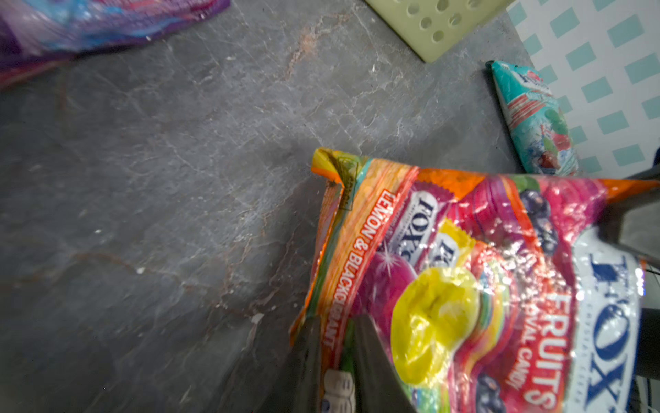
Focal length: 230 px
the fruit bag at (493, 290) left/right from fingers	2.4 in to the right
